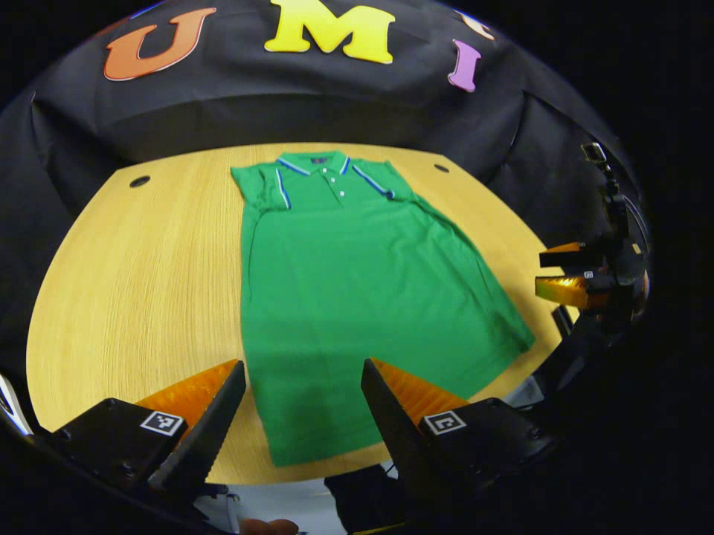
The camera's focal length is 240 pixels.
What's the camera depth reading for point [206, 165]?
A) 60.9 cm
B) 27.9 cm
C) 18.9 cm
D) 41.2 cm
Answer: D
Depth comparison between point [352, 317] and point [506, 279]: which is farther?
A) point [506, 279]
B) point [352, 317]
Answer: A
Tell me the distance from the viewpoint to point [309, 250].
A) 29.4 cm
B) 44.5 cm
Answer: A
